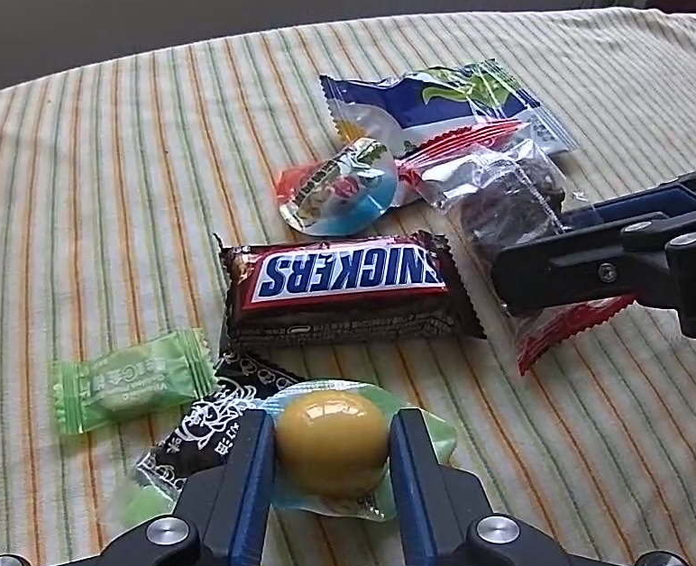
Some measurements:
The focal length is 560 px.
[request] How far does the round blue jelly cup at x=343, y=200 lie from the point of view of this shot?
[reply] The camera is 17.2 cm from the round blue jelly cup at x=343, y=200.
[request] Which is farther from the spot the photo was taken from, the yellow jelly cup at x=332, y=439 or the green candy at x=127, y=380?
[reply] My answer is the green candy.
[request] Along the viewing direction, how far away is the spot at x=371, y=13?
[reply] About 73.1 cm.
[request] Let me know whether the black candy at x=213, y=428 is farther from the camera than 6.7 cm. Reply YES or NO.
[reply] YES.
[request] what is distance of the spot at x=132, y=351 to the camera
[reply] Maybe 14.8 cm.
